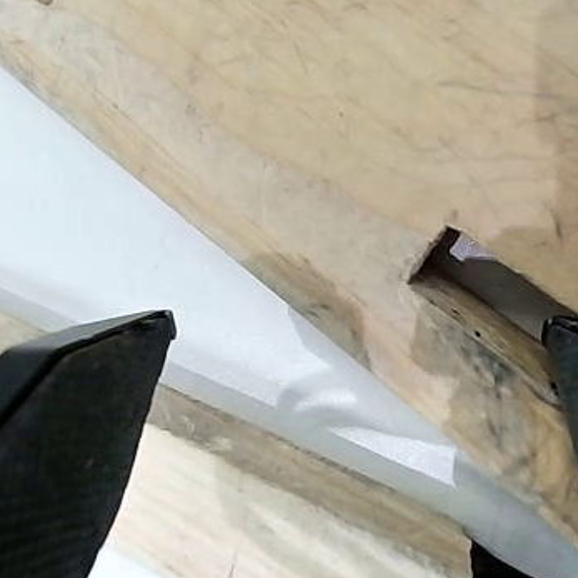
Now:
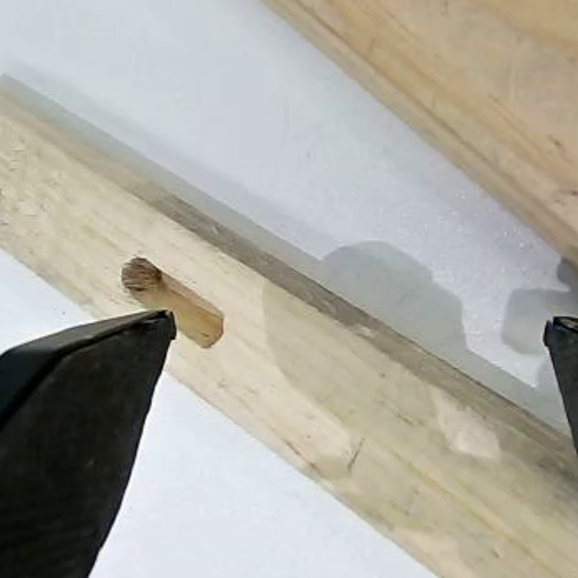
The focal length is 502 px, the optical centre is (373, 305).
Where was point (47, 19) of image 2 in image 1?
out of view
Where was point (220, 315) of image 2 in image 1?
hidden
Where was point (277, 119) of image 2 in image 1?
[121, 240]
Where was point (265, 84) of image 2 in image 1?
[105, 208]
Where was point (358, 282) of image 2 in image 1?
[224, 384]
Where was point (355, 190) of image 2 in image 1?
[205, 298]
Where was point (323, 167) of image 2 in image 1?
[172, 280]
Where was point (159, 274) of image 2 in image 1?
hidden
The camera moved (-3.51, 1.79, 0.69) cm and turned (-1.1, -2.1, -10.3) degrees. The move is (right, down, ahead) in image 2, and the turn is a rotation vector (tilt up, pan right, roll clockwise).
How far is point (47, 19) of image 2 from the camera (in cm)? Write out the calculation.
In image 1: out of view, so can't triangulate
Depth by eye ≈ 16.1 cm
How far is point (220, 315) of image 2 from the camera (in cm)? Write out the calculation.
In image 1: hidden, so can't triangulate
Depth by eye ≈ 12.5 cm
